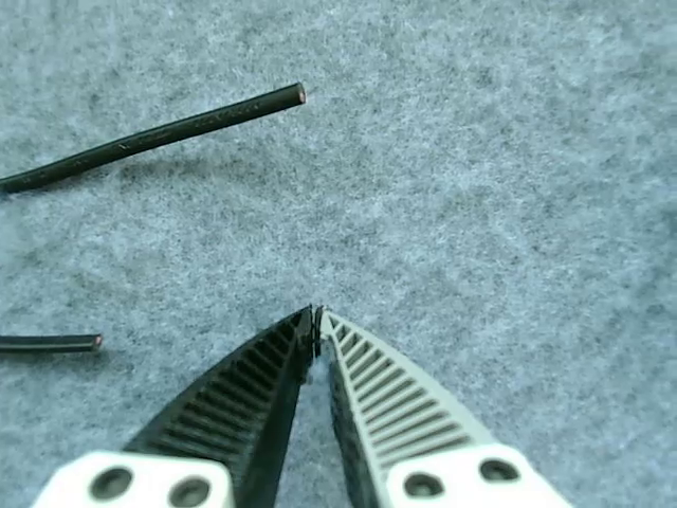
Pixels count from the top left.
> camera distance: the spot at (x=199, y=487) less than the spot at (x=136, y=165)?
Yes
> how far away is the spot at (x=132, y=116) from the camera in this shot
6.0 inches
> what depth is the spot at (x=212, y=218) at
5.9 inches
